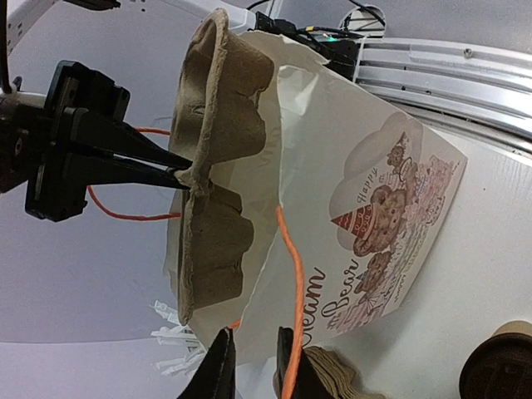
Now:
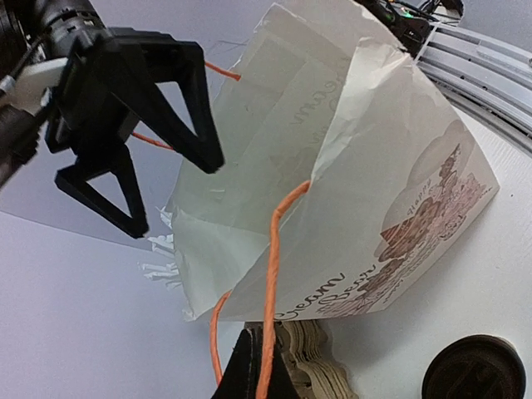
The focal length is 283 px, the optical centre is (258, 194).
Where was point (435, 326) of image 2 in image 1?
[452, 330]
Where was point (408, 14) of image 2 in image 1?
[331, 38]
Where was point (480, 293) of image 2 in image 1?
[484, 287]
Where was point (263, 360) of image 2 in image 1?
on the gripper
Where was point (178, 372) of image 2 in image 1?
out of view
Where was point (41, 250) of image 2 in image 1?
[49, 370]
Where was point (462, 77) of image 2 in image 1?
[403, 88]
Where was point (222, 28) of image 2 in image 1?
[155, 106]
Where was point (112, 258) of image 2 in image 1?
[121, 357]
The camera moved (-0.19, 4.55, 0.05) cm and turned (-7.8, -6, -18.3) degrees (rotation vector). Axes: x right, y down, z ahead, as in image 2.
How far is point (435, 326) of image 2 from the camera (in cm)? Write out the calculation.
Match in image 1: (452, 330)
Lens distortion: too large to triangulate
Depth by eye: about 25.4 cm
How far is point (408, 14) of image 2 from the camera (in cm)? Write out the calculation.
Match in image 1: (331, 38)
Lens distortion: too large to triangulate
Depth by eye: about 35.9 cm
